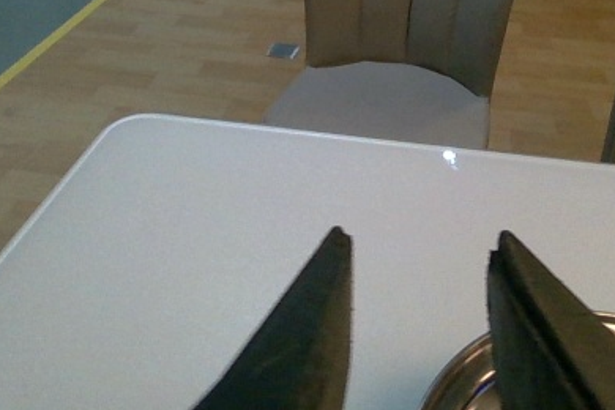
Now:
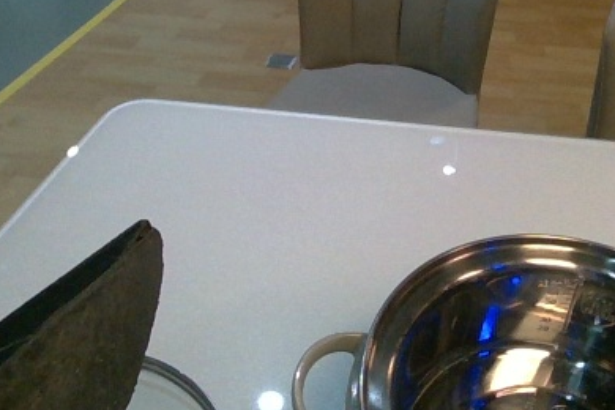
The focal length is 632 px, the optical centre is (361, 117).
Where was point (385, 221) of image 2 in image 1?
[405, 258]
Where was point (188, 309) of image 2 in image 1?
[196, 362]
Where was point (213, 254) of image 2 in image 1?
[222, 296]
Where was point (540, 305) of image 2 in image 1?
hidden
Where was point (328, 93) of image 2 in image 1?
[335, 93]
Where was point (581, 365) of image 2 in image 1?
out of view
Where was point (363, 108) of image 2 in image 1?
[371, 109]
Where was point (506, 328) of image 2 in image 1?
out of view
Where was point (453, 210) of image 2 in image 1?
[477, 246]
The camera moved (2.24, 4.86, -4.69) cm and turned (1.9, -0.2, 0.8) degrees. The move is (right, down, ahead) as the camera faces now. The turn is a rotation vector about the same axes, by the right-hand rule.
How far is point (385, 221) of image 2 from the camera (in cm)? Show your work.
Same point in image 1: (405, 258)
Lens distortion: small
Corrected for the turn = (405, 258) rotated by (-1.9, 0.2, -0.8) degrees = (410, 280)
Parallax in y = 280 - 221 = 59 px
Pixels from centre = 280 - 117 = 163 px
Depth = (focal length * move down - pixels from centre * move ahead) / parallax = (632 * 4.86 - 163 * (-4.69)) / 59 = (3071.52 - (-764.47)) / 59 = 3835.99 / 59 = 65.0 cm
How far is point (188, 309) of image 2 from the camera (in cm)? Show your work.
Same point in image 1: (196, 362)
Lens distortion: small
Corrected for the turn = (196, 362) rotated by (-1.9, 0.2, -0.8) degrees = (200, 389)
Parallax in y = 389 - 309 = 80 px
Pixels from centre = 389 - 117 = 272 px
Depth = (focal length * move down - pixels from centre * move ahead) / parallax = (632 * 4.86 - 272 * (-4.69)) / 80 = (3071.52 - (-1275.68)) / 80 = 4347.2 / 80 = 54.3 cm
